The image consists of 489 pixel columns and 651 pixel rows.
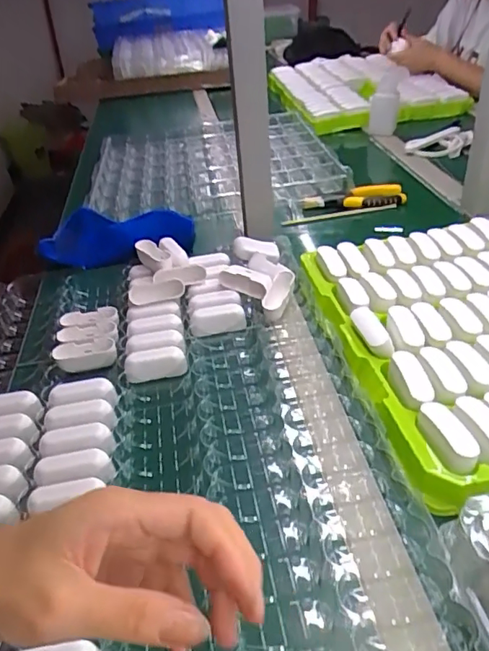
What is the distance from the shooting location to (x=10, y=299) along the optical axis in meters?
0.664

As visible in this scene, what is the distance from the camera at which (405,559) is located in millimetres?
364

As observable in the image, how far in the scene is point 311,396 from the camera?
500 mm

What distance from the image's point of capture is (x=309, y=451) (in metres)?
0.450

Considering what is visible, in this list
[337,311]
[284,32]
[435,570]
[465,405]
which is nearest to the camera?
[435,570]

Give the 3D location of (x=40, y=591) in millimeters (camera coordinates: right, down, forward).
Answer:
(-83, 108, 205)

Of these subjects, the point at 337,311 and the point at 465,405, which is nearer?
the point at 465,405

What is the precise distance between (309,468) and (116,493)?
0.236 meters

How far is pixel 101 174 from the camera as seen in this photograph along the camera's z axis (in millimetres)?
1029

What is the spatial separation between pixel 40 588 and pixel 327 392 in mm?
347

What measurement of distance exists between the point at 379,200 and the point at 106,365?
0.526 metres

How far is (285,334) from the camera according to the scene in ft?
1.908

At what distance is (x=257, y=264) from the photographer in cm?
66.5

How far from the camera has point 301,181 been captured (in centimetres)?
89.3

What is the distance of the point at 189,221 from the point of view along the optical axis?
78.1 cm

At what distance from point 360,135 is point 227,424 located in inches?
36.27

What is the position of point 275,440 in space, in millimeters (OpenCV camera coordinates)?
(28, 104, 461)

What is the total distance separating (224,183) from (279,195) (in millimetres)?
112

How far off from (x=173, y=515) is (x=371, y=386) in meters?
0.308

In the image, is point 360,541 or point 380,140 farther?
point 380,140

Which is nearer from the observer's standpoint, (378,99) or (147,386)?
(147,386)

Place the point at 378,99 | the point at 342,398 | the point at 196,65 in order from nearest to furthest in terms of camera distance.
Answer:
1. the point at 342,398
2. the point at 378,99
3. the point at 196,65

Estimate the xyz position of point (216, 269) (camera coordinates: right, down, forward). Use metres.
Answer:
(-0.036, -0.072, 0.659)
